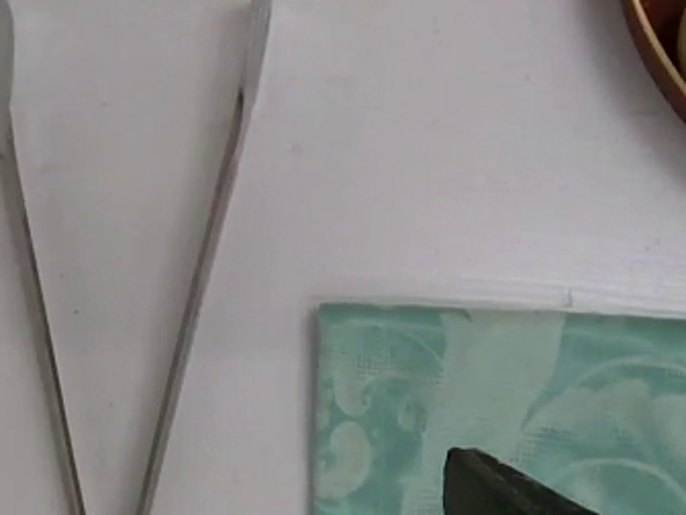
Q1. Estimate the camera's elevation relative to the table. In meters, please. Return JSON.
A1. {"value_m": 0.340}

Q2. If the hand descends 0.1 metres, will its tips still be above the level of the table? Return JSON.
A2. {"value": true}

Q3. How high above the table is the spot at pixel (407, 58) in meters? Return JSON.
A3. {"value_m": 0.000}

